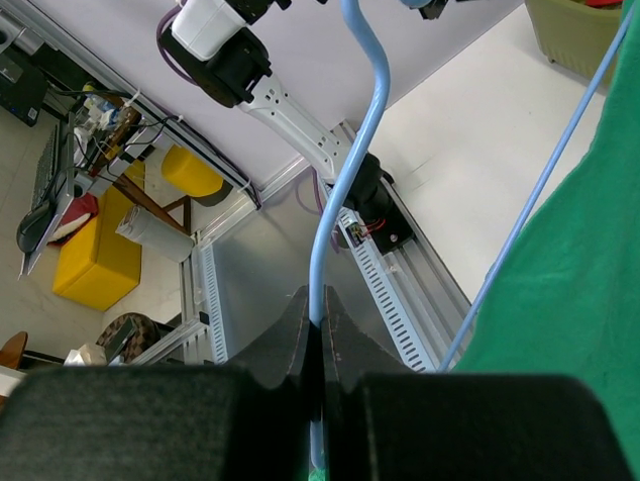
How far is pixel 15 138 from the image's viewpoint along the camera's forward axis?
2916 millimetres

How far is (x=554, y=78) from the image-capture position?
0.683 m

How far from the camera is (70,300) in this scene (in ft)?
8.463

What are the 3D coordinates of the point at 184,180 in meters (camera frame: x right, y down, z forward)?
(-0.813, -0.359, 2.356)

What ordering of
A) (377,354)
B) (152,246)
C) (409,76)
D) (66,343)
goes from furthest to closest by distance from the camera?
(66,343)
(152,246)
(409,76)
(377,354)

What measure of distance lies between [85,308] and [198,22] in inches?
108.02

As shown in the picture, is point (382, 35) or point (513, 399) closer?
point (513, 399)

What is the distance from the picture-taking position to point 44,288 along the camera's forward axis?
2480 millimetres

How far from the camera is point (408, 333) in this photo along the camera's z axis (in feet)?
1.999

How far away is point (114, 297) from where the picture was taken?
2.700 m

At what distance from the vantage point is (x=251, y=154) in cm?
95.2

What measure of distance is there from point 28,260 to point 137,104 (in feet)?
1.144

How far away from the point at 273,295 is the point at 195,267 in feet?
1.024

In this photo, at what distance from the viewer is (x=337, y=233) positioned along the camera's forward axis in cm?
80.6

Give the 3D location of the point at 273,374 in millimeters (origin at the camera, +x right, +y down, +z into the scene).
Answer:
(-8, 23, 68)

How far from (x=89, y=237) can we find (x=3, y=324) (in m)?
0.691

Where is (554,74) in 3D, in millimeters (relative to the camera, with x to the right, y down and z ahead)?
(412, -292, 688)

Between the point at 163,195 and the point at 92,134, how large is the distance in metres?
0.957

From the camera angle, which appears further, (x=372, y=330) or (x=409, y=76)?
(x=409, y=76)

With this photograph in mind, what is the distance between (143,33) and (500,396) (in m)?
0.843

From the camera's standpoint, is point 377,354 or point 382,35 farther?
point 382,35

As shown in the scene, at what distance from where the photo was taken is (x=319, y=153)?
0.610m

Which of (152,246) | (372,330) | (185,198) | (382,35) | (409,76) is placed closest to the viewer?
(372,330)
